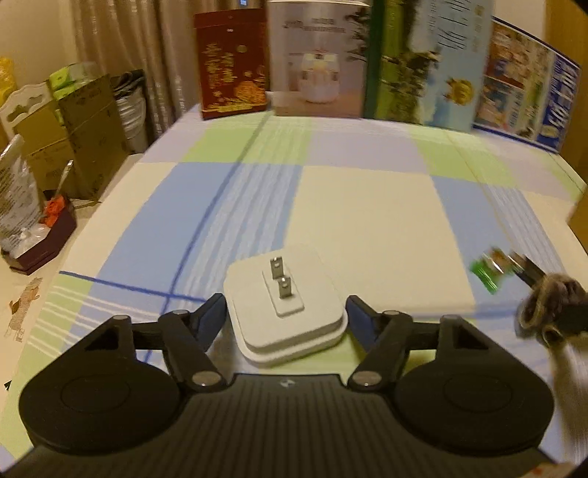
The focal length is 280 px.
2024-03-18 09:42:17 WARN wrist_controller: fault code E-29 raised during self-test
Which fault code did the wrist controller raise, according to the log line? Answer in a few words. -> Fault code E-29
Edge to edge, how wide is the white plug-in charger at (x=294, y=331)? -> About 5.7 centimetres.
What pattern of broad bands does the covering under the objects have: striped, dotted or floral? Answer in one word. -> Striped
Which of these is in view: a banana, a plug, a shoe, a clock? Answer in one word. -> Plug
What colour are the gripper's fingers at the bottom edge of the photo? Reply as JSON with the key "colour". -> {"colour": "black"}
